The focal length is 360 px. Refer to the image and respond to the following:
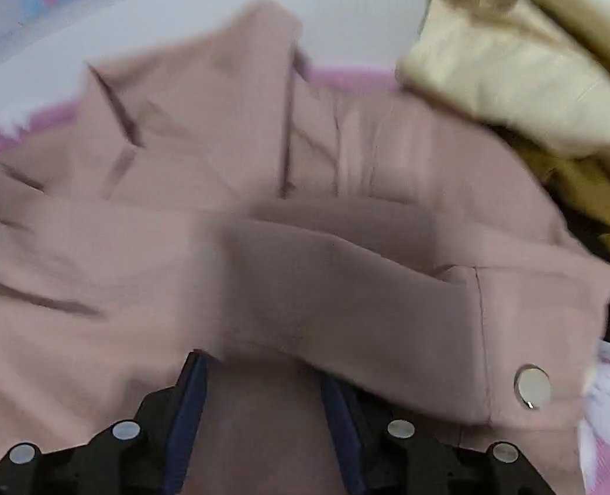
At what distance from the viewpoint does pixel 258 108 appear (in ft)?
0.570

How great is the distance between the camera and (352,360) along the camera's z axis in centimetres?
9.5

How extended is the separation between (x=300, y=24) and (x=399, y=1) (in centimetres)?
6.6

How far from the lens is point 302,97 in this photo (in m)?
0.175

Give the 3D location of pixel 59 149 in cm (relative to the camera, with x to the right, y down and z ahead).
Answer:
(-19.5, -8.6, 23.6)

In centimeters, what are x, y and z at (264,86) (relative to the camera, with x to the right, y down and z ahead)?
(-1.9, -8.5, 17.4)

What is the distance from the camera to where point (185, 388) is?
85 millimetres

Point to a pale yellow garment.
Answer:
(581, 72)

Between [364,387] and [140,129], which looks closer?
[364,387]

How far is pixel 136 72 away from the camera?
0.211 meters

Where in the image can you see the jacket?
(259, 224)

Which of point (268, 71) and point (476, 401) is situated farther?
point (268, 71)

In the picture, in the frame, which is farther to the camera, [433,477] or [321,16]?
[321,16]

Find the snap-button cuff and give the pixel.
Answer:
[531, 384]

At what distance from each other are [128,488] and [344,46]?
9.65 inches

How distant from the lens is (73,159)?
0.748ft

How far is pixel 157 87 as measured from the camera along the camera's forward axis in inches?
8.67

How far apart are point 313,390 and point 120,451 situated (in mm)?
59

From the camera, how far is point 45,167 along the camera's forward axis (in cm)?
23.4

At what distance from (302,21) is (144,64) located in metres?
0.110
